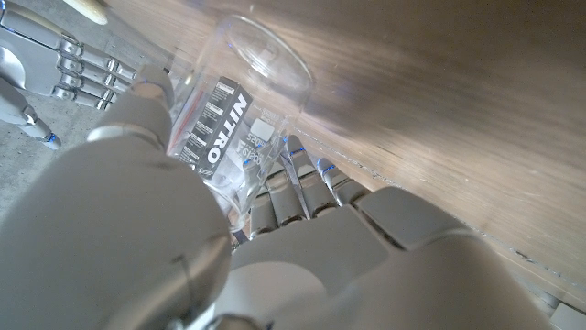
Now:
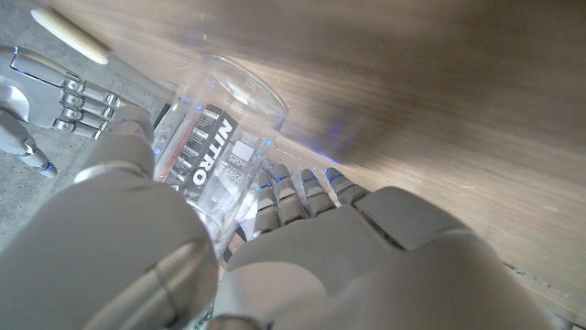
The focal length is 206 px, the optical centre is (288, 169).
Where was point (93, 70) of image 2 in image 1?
[83, 26]
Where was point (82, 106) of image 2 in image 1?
[82, 73]
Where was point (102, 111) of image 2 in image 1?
[103, 78]
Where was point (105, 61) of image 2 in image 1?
[104, 21]
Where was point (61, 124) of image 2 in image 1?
[61, 92]
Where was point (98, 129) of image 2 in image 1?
[100, 98]
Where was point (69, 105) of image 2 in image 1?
[67, 71]
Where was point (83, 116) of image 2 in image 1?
[84, 84]
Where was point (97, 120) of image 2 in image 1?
[99, 88]
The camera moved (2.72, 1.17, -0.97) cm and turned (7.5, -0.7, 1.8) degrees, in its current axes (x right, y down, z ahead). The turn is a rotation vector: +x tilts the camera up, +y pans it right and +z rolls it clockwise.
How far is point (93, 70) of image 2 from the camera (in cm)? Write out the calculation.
Same point in image 1: (83, 26)
Lens distortion: small, but non-square pixels can throw off triangulation
Estimated depth ~ 66.1 cm
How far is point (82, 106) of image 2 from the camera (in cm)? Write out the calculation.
Same point in image 1: (82, 73)
Lens distortion: small, but non-square pixels can throw off triangulation
Estimated depth ~ 32.6 cm
